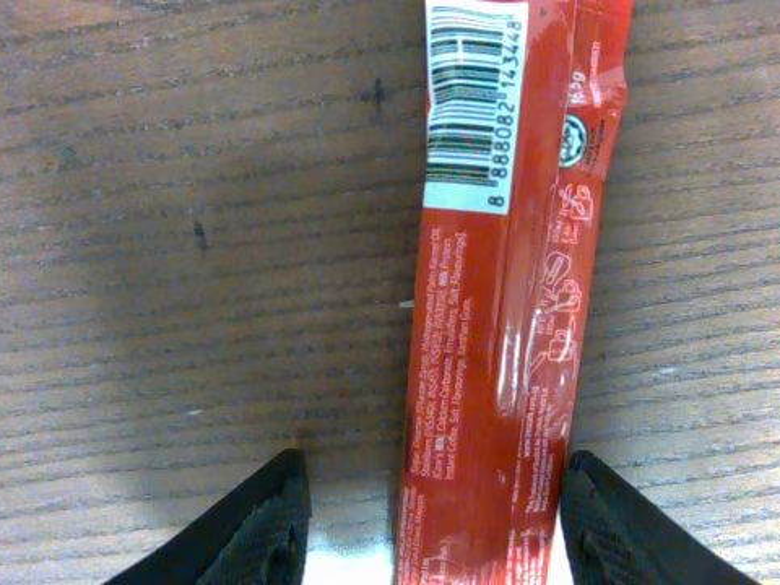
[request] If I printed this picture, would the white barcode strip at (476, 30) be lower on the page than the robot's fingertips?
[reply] no
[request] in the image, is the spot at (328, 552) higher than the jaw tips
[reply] no
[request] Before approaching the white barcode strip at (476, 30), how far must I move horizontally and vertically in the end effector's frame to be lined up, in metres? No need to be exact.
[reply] right by 0.01 m / up by 0.07 m
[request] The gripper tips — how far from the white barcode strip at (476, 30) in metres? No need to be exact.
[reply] 0.07 m
